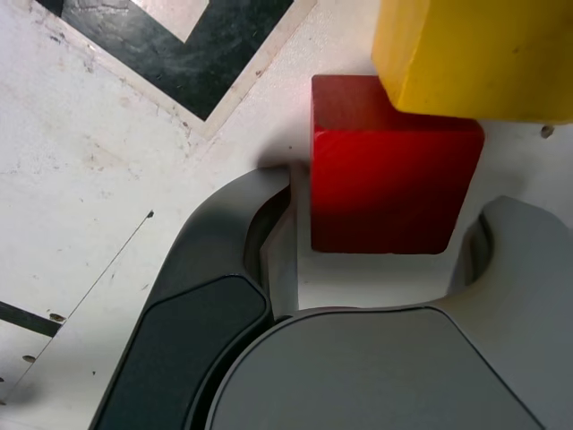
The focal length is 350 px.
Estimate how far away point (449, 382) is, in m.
0.05
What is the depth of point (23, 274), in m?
0.18
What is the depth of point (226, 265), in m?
0.08
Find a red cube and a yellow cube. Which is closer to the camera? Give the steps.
Red cube: pixel (384, 166), depth ≈ 9.0 cm
Yellow cube: pixel (474, 54), depth ≈ 7.0 cm
Compare the depths: 7.0 < 9.0
Closer to the camera: yellow cube
